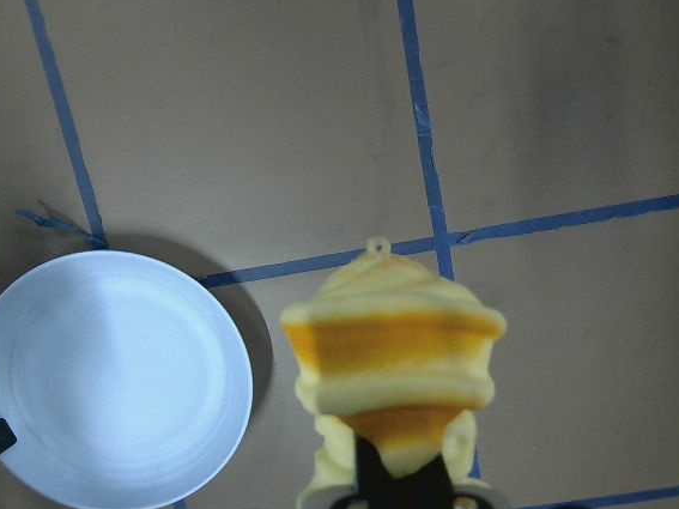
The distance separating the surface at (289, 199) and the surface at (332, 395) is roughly 27 cm.
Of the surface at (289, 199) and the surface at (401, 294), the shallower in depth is the surface at (401, 294).
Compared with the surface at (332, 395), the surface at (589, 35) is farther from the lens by 22 cm.
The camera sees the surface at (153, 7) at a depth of 37 cm.
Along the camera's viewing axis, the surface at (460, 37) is 37 cm out.
